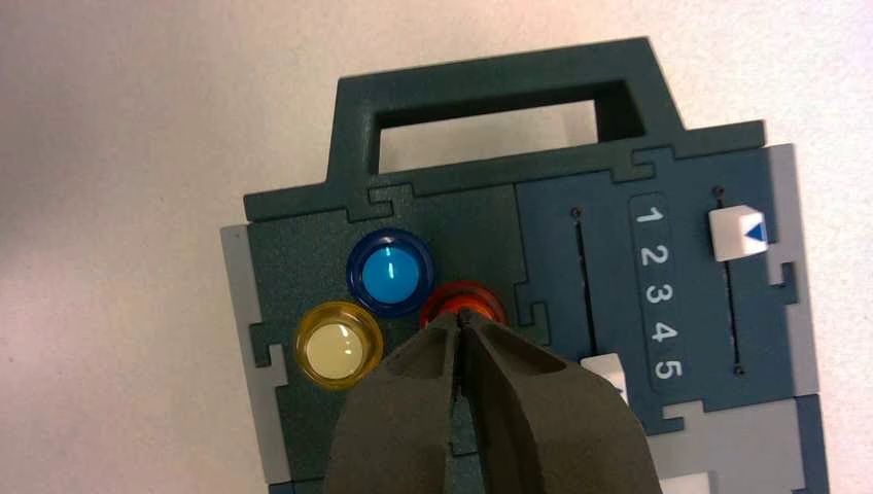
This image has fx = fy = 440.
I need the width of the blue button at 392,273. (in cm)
2.0 centimeters

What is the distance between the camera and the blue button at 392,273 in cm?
15.6 centimeters

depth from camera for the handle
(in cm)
16.4 centimeters

